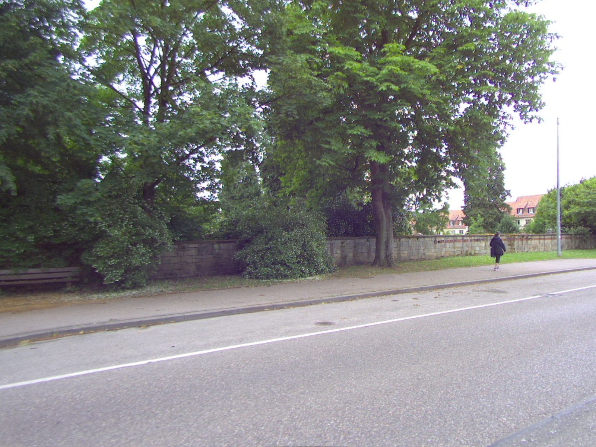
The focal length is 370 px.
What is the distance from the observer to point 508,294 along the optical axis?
9402 millimetres

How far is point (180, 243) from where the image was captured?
13721 mm

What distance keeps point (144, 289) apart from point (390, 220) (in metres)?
12.7

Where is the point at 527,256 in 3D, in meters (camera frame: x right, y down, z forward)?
(12.63, 1.76, 19.79)

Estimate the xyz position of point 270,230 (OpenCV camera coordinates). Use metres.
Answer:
(-0.96, 0.23, 13.15)

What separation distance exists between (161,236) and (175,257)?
303 cm

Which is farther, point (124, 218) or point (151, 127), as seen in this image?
point (124, 218)

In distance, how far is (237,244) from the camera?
584 inches

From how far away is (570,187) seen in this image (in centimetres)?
3471

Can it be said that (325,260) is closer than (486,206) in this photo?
Yes

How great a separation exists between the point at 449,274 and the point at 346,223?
20.6ft

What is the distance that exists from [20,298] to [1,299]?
0.35 meters

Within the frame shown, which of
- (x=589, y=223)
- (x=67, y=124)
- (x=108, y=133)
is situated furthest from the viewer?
(x=589, y=223)

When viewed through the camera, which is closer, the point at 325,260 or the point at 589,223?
the point at 325,260

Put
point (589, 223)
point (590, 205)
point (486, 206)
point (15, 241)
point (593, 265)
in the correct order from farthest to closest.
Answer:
1. point (486, 206)
2. point (589, 223)
3. point (590, 205)
4. point (593, 265)
5. point (15, 241)

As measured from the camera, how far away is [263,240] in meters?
13.4

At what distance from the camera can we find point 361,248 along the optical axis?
1798 centimetres

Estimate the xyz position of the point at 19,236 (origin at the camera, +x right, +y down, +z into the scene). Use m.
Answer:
(-7.50, 0.35, 10.11)

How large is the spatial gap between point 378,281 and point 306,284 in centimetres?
232

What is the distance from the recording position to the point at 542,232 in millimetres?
27910

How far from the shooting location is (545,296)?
874cm

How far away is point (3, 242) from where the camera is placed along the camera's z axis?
9.85m

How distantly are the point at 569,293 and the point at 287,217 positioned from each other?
8603mm
